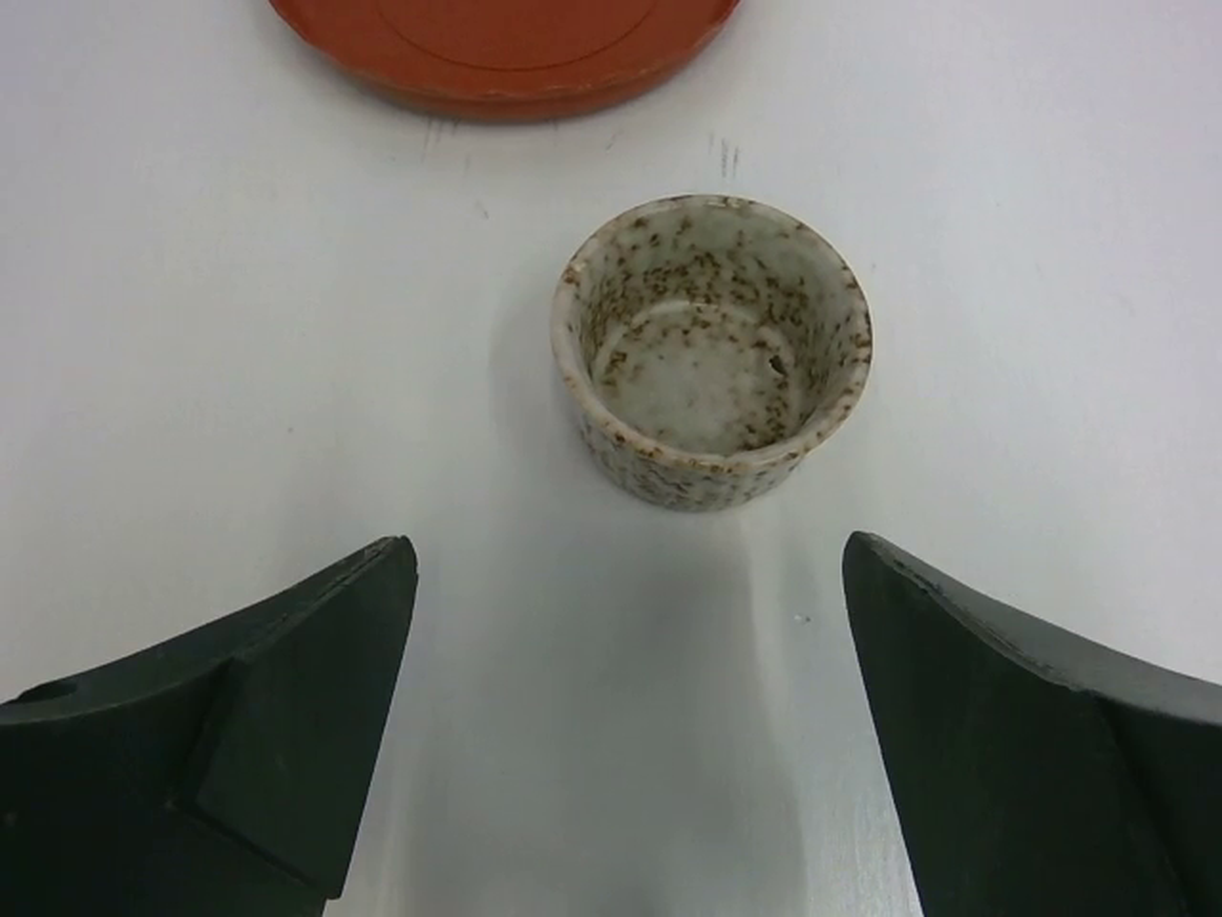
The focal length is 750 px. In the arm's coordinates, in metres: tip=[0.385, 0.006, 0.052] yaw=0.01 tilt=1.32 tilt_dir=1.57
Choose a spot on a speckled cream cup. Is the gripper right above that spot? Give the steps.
Speckled cream cup: at (715, 339)
Going straight down, the gripper lands at: (623, 602)
Error right in the picture: about 0.025 m
Error up in the picture: about 0.070 m
Picture right, in the arm's axes = (cos(yaw), sin(yaw)) = (cos(0.01), sin(0.01)) = (1.000, 0.010)
Picture up, in the arm's axes = (-sin(yaw), cos(yaw)) = (-0.010, 1.000)
Move = error right * picture right + error up * picture up = 0.025 * (1.000, 0.010) + 0.070 * (-0.010, 1.000) = (0.024, 0.070) m
New position = tip + move = (0.385, 0.006) + (0.024, 0.070) = (0.409, 0.076) m
Length of the move = sqrt(0.024^2 + 0.070^2) = 0.074 m
Lined up (within 0.02 m)? 0.074 >= 0.02, so no
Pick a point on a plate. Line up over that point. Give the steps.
Plate: at (461, 58)
Going straight down, the gripper lands at: (623, 602)
Error right in the picture: about -0.055 m
Error up in the picture: about 0.183 m
Picture right, in the arm's axes = (cos(yaw), sin(yaw)) = (cos(0.01), sin(0.01)) = (1.000, 0.010)
Picture up, in the arm's axes = (-sin(yaw), cos(yaw)) = (-0.010, 1.000)
Move = error right * picture right + error up * picture up = -0.055 * (1.000, 0.010) + 0.183 * (-0.010, 1.000) = (-0.057, 0.182) m
New position = tip + move = (0.385, 0.006) + (-0.057, 0.182) = (0.328, 0.188) m
Length of the move = sqrt((-0.057)^2 + 0.182^2) = 0.191 m
Lined up before moving (within 0.02 m)? 0.191 >= 0.02, so no
